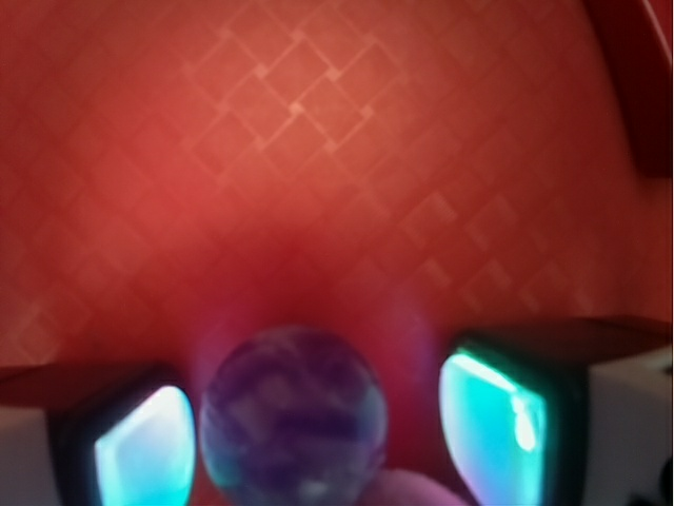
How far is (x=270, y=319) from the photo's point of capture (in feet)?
0.198

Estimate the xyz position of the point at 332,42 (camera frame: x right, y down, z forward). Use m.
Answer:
(0.002, -0.036, 0.056)

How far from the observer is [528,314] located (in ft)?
0.209

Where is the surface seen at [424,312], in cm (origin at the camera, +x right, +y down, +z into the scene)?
(1.9, 1.0, 6.2)

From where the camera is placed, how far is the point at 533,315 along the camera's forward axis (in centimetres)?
6.4

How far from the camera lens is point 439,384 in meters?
0.064

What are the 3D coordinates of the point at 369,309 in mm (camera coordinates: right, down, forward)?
(9, 9, 61)

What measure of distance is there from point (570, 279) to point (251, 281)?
60 millimetres

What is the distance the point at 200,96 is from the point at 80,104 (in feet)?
0.066

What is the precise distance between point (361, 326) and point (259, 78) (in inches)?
1.79

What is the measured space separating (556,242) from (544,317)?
0.014m

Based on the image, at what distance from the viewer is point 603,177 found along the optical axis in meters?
0.062

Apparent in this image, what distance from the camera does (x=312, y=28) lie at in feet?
0.182

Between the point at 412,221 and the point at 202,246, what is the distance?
0.036 meters

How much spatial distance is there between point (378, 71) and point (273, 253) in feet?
0.117

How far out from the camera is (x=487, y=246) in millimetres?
62

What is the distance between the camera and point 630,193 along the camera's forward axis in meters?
0.063

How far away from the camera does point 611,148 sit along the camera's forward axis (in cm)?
6.1
